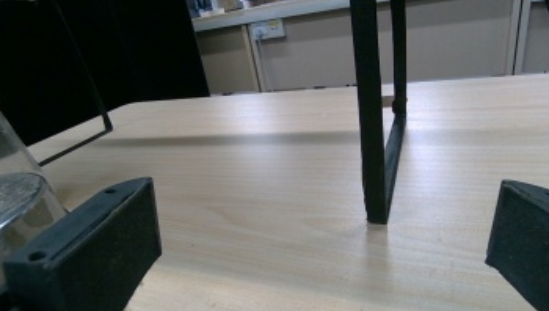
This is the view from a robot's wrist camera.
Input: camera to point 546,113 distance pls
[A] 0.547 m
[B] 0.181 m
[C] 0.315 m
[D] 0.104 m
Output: C
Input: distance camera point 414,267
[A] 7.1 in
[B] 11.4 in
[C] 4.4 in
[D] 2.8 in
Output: A
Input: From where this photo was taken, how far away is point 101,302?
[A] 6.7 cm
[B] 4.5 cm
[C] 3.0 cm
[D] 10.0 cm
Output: A
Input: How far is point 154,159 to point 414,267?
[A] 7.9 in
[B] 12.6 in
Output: B
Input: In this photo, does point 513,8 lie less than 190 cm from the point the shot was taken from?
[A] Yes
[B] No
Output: A
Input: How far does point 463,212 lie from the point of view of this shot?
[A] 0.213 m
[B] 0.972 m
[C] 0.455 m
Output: A
